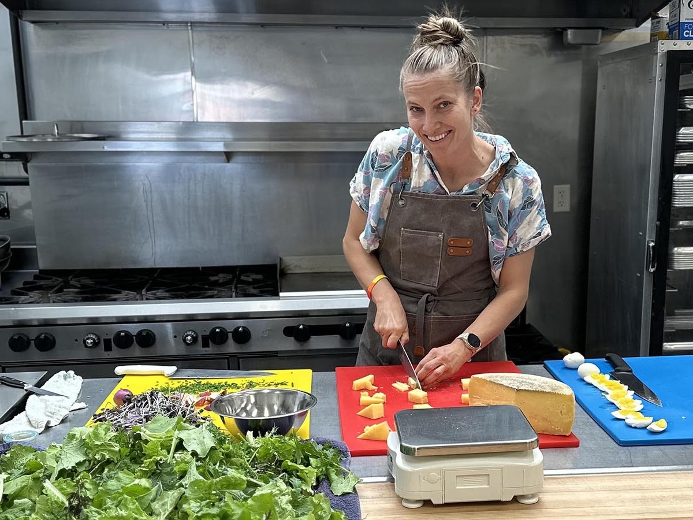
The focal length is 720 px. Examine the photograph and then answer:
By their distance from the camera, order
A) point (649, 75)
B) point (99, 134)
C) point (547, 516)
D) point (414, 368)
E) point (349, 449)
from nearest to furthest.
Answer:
point (547, 516) → point (349, 449) → point (414, 368) → point (649, 75) → point (99, 134)

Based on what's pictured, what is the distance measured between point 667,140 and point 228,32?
7.40 ft

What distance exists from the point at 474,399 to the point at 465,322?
21.2 inches

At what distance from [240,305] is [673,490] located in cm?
211

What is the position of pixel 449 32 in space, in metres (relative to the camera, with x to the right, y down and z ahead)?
(0.30, -0.67, 2.11)

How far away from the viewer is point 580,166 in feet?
13.4

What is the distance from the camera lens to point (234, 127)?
12.5 ft

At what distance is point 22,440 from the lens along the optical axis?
1.78 m

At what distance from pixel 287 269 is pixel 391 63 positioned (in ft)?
4.11

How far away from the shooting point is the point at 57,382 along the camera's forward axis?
6.93 ft

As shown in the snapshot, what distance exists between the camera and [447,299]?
239 cm

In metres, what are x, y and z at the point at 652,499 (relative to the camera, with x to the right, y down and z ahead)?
(0.64, 0.50, 1.47)

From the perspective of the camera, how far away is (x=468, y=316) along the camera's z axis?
239 cm

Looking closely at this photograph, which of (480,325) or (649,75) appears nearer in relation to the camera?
(480,325)

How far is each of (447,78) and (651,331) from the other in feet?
6.63

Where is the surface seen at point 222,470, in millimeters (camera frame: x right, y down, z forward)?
(-229, 389, 1351)

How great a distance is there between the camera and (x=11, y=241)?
403 cm

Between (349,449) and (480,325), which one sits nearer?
(349,449)

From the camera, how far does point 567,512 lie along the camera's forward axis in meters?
1.43

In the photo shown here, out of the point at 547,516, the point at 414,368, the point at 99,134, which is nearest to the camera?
the point at 547,516

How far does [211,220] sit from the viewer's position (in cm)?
399

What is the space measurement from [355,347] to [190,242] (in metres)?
1.25

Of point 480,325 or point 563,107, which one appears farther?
point 563,107
